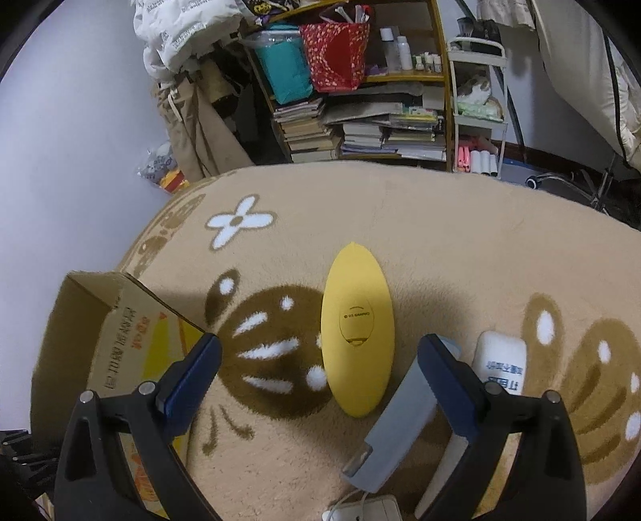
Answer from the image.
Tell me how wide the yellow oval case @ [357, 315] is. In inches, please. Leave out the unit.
2.2
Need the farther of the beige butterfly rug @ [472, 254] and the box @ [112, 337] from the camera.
beige butterfly rug
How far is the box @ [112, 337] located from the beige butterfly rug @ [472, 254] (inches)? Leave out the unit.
11.2
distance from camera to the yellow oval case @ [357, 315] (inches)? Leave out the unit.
7.2
